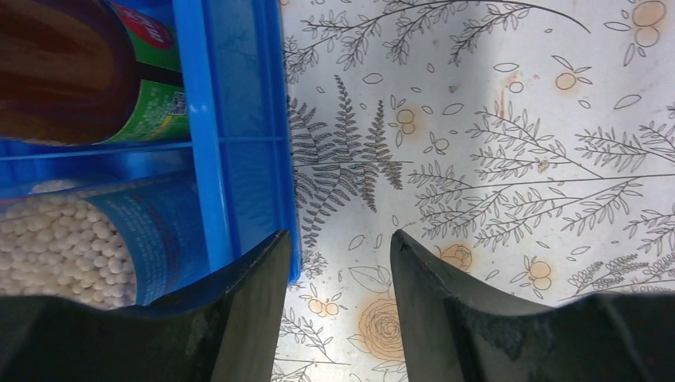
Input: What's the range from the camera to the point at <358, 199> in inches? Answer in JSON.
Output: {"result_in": 7.7}
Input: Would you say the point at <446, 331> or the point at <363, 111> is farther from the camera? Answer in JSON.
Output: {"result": "point at <363, 111>"}
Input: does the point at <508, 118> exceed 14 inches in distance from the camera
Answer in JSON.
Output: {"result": false}
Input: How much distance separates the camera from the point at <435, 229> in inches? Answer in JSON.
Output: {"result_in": 7.5}
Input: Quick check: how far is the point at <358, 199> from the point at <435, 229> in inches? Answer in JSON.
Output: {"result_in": 1.8}
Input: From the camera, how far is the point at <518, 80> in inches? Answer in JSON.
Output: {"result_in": 6.7}
